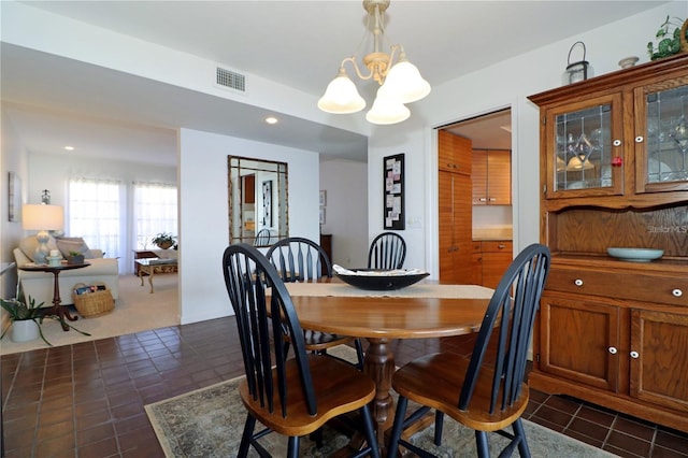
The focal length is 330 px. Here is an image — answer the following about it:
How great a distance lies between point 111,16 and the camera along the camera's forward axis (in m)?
2.13

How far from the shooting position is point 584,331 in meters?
1.92

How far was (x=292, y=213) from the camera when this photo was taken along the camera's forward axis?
183 inches

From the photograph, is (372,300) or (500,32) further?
(500,32)

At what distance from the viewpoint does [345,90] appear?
1702mm

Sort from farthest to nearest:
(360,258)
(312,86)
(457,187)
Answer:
1. (360,258)
2. (457,187)
3. (312,86)

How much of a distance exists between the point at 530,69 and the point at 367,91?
4.65 ft

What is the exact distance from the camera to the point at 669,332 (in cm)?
165

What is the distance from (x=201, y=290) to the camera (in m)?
3.79

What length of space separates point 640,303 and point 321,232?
226 inches

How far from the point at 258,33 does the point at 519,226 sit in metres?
2.47

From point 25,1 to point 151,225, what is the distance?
6156 millimetres

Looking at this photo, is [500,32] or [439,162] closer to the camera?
[500,32]

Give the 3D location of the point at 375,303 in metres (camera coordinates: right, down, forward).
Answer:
(0.13, 0.31, 1.39)

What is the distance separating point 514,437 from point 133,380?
2.35m

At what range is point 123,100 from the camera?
285 centimetres

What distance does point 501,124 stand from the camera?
401 centimetres

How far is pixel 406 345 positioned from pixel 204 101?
2.77 m

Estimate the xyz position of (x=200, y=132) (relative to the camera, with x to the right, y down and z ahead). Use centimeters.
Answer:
(-164, -110, 378)

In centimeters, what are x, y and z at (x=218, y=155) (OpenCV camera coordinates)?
(-149, -88, 394)

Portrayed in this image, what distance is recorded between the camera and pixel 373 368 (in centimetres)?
154

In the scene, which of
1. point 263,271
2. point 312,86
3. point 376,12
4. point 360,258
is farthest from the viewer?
point 360,258

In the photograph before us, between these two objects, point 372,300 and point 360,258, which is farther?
point 360,258
